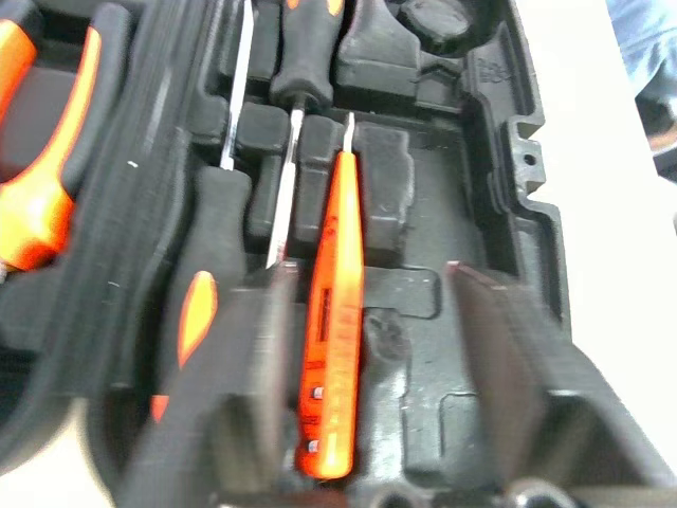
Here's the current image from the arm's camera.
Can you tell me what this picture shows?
It shows a gripper reaching over a black molded tool case that holds screwdrivers, a slim orange tool with a metal tip, and other orange-and-black hand tools.
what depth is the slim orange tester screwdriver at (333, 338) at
~122 millimeters
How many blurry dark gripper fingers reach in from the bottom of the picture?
There are two gripper fingers.
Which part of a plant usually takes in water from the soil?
The roots usually take in water from the soil.
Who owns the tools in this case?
I can't tell from the photo who owns them.
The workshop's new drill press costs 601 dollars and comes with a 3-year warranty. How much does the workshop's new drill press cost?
It costs 601 dollars.
